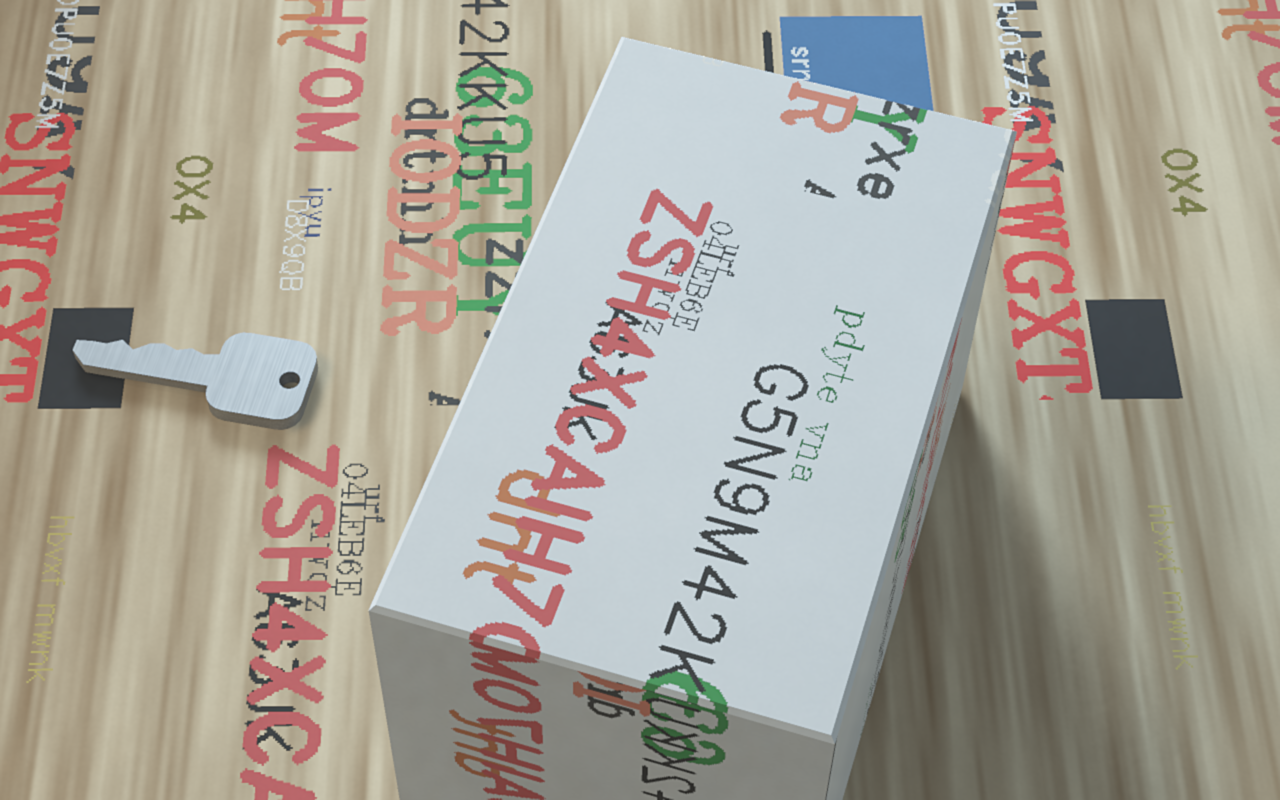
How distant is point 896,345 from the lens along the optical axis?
0.356 meters

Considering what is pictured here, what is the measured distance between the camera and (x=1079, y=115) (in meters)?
0.481

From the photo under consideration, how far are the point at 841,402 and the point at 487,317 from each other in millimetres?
117

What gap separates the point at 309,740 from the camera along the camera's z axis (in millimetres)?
398

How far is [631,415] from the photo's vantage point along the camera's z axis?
1.142 ft

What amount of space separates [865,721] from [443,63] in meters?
0.171

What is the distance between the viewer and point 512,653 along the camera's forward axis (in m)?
0.326

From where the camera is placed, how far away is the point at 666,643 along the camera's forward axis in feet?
1.069

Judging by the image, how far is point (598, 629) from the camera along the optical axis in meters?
0.327

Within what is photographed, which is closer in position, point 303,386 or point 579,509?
point 579,509

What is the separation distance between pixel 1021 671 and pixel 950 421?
0.048 m

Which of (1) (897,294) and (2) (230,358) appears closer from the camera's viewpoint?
(1) (897,294)

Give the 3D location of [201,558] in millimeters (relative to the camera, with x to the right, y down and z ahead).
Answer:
(-78, 28, 418)

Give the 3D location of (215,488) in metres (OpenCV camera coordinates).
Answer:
(-0.077, 0.016, 0.427)

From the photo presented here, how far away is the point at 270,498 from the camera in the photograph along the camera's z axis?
1.396 feet

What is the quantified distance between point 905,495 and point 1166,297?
0.441 feet

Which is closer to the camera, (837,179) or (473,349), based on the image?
(837,179)
